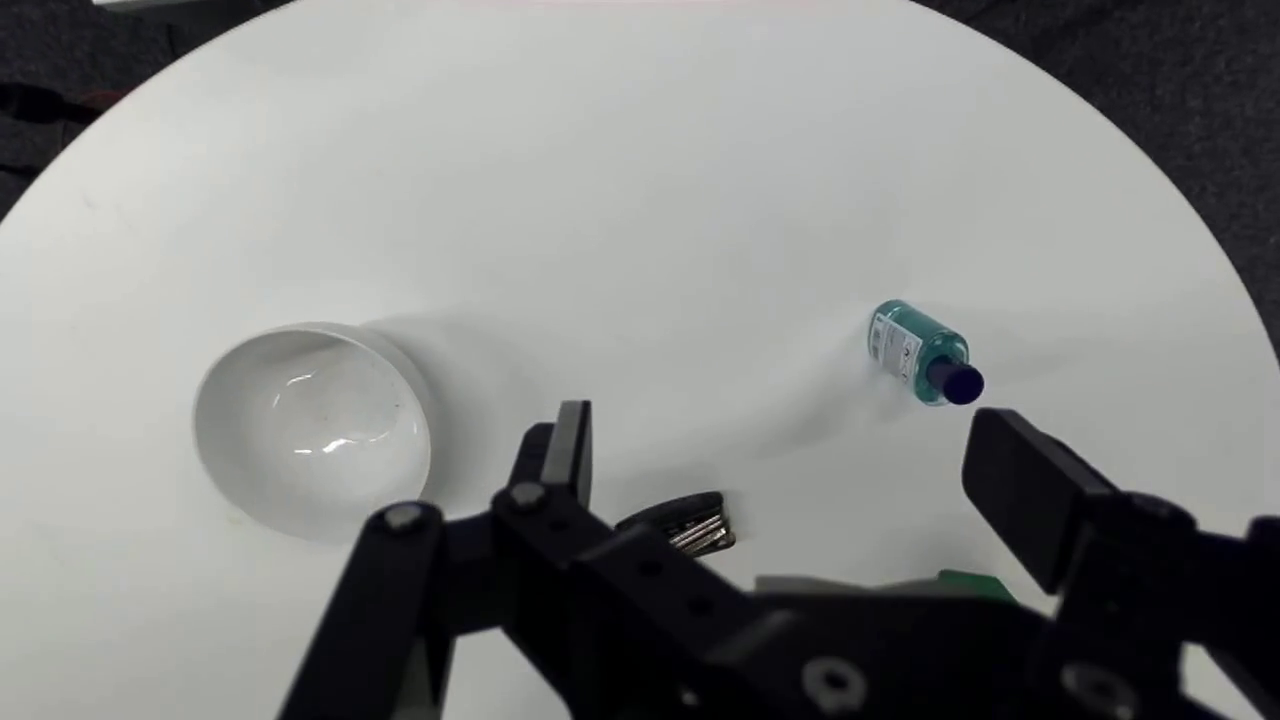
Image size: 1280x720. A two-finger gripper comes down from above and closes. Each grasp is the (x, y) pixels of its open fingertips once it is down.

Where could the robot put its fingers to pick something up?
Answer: [[896, 418], [946, 319]]

